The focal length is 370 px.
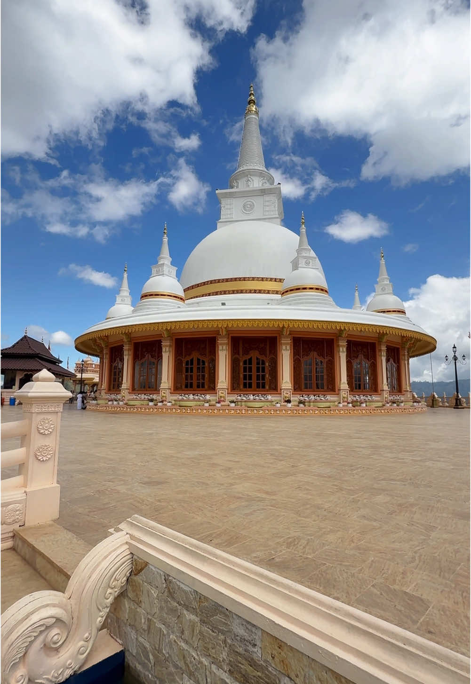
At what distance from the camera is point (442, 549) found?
9.68ft

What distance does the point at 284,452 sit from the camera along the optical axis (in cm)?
717

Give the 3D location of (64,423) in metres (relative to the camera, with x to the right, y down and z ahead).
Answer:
(-6.18, 2.94, 13.48)

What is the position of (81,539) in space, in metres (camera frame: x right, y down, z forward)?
(-1.37, 1.76, 3.33)

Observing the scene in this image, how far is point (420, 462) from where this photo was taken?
20.4 ft

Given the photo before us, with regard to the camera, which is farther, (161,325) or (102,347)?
(102,347)

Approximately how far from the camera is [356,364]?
19.9 metres

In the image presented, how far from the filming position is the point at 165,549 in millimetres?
2703

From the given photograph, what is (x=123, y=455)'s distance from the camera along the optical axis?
6980mm

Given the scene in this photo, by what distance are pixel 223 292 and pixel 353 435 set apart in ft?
53.0

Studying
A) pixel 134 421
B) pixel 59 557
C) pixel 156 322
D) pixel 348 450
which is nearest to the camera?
pixel 59 557

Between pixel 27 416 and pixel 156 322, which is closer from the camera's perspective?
pixel 27 416

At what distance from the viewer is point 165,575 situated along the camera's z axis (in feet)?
8.64

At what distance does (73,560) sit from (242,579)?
5.15 feet

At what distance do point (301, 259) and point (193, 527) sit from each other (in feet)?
68.6

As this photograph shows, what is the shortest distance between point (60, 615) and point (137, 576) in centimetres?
56

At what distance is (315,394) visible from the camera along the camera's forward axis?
18344 mm

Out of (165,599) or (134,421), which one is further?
(134,421)

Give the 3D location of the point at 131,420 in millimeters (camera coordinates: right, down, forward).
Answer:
(-4071, 3044, 14570)

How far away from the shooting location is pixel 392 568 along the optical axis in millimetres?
2613

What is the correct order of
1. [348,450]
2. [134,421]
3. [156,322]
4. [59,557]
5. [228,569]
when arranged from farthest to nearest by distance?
1. [156,322]
2. [134,421]
3. [348,450]
4. [59,557]
5. [228,569]

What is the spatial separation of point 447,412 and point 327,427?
13.4m

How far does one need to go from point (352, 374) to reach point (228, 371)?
6575 mm
